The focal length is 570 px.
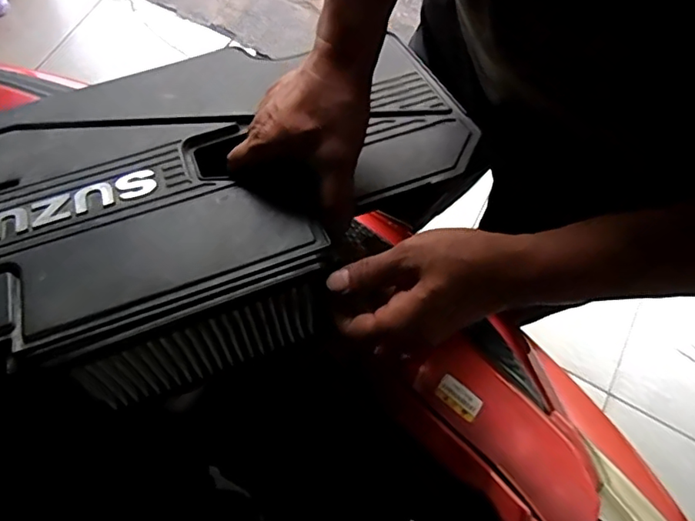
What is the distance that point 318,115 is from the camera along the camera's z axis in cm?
39.1

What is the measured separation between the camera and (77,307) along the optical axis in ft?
1.263

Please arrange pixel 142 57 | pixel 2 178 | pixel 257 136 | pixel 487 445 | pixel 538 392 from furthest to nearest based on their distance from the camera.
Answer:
pixel 142 57
pixel 538 392
pixel 487 445
pixel 2 178
pixel 257 136

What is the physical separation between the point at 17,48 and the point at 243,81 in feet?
4.194

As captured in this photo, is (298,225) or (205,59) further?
(205,59)

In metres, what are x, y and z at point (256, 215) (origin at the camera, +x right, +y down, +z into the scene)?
(-0.070, -0.034, 0.427)

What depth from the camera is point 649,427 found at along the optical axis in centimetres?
128.7

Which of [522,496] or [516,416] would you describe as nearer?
[522,496]

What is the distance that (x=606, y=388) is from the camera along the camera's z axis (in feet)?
4.282

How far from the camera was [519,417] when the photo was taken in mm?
555

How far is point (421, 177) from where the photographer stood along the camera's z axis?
450 millimetres

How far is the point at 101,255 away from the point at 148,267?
0.040 metres

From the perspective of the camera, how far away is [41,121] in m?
0.499

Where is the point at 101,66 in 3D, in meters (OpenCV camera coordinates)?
(-0.659, -0.518, 1.435)

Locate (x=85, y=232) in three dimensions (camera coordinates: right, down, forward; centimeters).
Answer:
(-20.1, -2.1, 42.0)

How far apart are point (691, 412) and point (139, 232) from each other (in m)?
1.298

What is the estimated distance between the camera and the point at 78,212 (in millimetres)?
431

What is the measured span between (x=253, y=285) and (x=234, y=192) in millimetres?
83

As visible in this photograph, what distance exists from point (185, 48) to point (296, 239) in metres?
1.307

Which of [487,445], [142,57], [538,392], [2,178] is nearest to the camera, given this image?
[2,178]

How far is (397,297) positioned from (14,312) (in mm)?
266

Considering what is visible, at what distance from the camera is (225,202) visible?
0.433 meters

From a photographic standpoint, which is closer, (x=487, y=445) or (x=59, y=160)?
(x=59, y=160)
